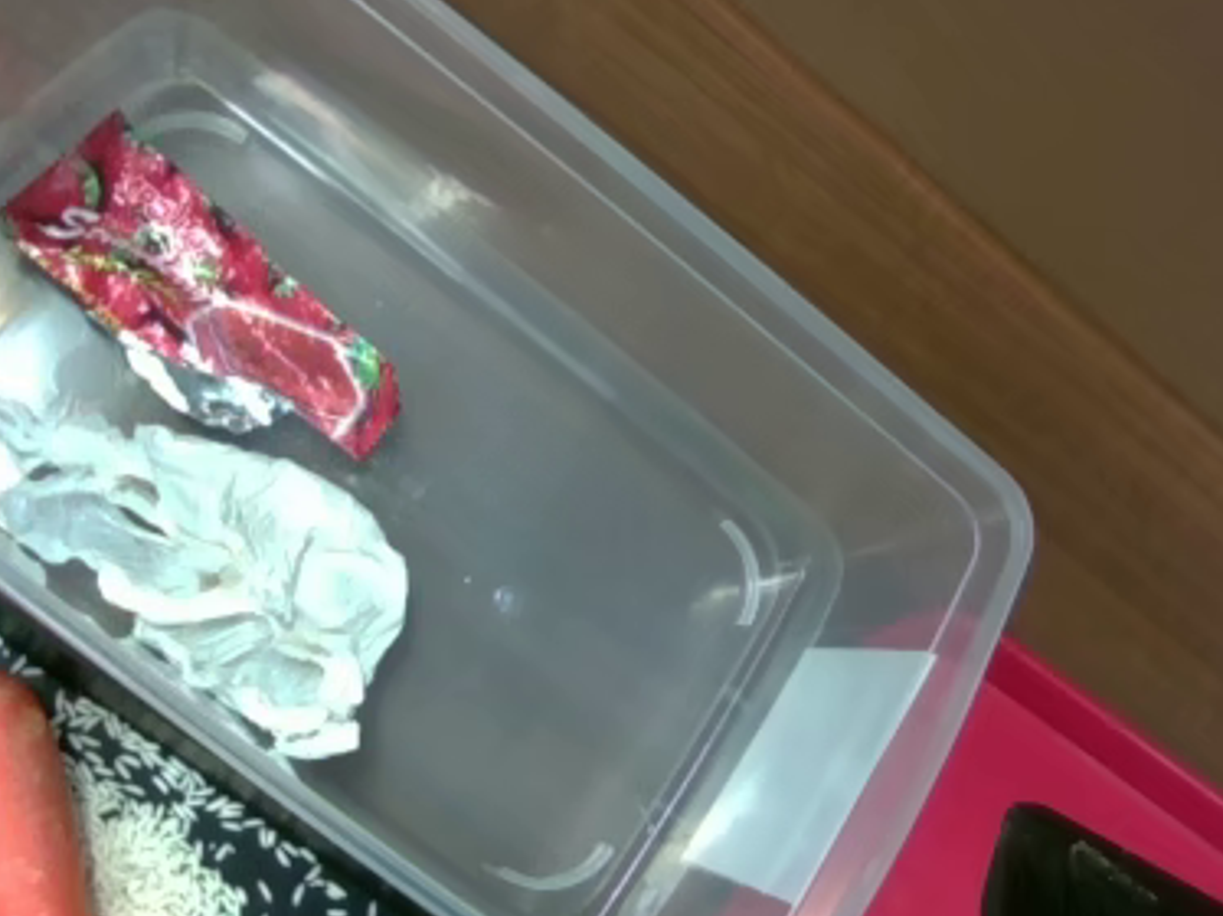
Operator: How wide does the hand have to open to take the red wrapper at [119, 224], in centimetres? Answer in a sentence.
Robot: From the image, the width of the red wrapper at [119, 224] is estimated at 4.8 cm.
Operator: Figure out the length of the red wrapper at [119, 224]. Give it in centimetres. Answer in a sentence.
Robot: In the real world, the longest dimension of the red wrapper at [119, 224] is about 13.7 cm.
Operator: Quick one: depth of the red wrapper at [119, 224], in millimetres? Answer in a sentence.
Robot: In this image, the depth of the red wrapper at [119, 224] is roughly 344 mm.
